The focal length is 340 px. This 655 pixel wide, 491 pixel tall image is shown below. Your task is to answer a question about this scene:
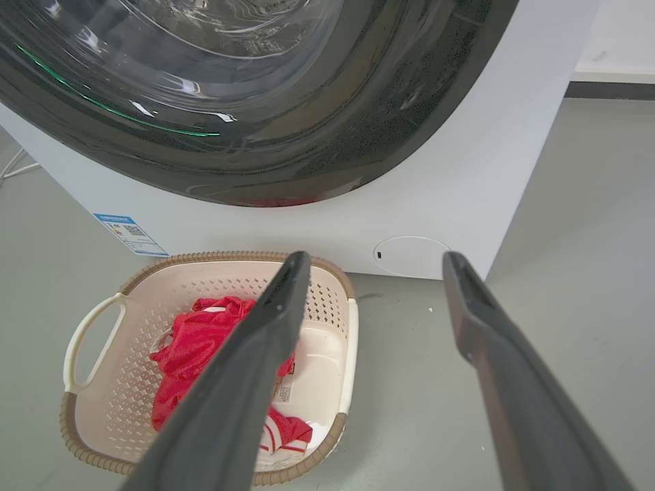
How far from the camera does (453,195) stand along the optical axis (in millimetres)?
359

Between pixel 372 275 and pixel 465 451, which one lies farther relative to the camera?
pixel 372 275

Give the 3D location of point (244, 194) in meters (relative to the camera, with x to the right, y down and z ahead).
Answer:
(-0.088, -0.055, 0.375)

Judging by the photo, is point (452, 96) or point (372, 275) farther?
point (372, 275)

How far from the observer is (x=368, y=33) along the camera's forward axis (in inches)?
8.83

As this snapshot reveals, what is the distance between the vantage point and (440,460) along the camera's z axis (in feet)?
1.317

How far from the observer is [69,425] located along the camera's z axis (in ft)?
1.174

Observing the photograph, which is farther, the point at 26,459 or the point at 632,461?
the point at 26,459

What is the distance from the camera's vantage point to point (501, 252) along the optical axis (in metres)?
0.560

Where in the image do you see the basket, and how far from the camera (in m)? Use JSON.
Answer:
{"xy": [139, 320], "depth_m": 0.472}

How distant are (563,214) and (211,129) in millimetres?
610

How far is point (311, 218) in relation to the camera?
0.446m

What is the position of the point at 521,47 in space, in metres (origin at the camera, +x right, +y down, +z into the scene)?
(0.140, -0.144, 0.224)

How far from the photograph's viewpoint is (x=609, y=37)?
0.668 m

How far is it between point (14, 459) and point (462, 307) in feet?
2.195

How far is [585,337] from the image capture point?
44.7 cm

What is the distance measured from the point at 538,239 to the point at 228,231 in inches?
20.63

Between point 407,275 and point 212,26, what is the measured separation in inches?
15.56
